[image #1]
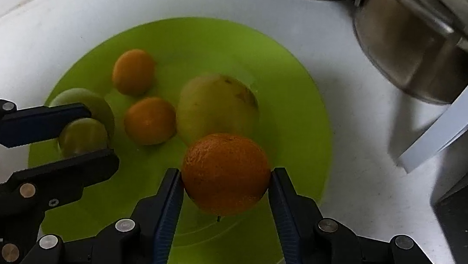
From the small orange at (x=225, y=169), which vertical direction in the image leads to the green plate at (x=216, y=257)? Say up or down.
down

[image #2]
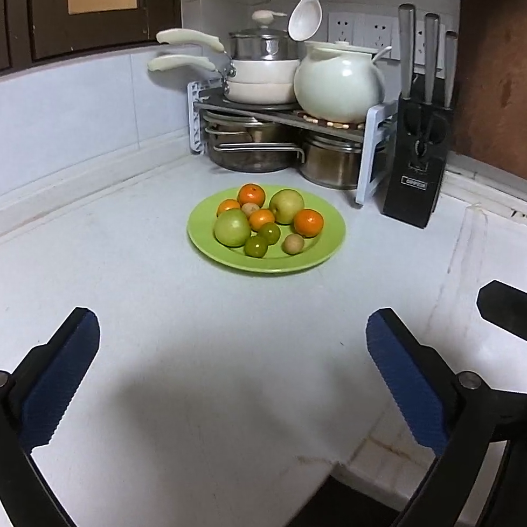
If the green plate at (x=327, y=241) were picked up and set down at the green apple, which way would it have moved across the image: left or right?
left

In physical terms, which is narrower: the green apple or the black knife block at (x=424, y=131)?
the green apple

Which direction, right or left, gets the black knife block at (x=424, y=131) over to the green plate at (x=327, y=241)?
left

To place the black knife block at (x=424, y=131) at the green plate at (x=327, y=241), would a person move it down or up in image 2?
down

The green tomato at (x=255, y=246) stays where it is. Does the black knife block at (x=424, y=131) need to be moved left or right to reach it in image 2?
left

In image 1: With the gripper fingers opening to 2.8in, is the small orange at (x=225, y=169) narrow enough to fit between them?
yes

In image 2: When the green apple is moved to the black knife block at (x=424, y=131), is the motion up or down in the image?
up

